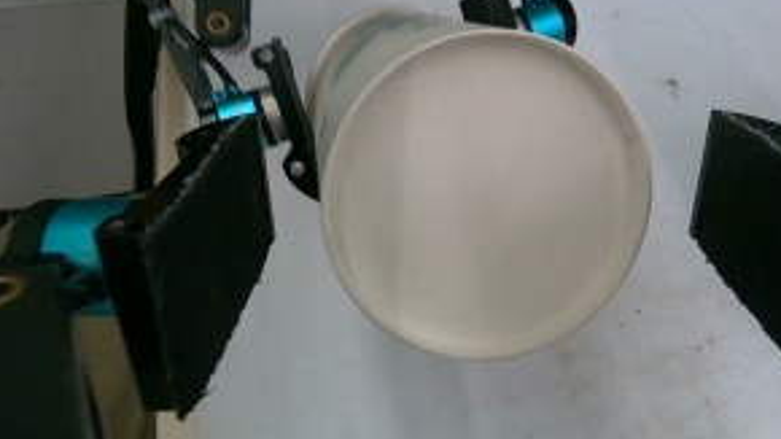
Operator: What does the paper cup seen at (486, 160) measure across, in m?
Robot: About 0.052 metres, judging by the image.
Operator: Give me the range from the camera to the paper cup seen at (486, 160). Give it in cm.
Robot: Depth: 9.6 centimetres.
